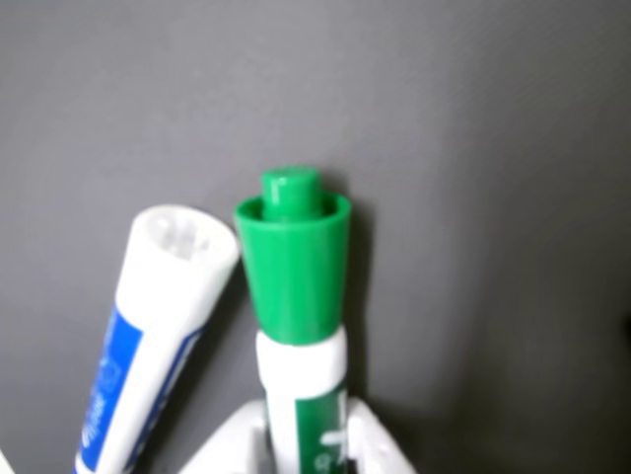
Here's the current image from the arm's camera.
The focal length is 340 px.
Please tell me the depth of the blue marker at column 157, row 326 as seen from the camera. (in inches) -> 2.8 in
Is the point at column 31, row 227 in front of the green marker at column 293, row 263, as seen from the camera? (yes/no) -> no
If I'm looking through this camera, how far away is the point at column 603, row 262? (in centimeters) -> 5.8 cm
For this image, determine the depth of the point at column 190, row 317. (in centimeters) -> 7.2 cm
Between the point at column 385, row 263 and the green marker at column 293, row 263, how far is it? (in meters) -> 0.023 m
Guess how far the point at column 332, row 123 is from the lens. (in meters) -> 0.061 m
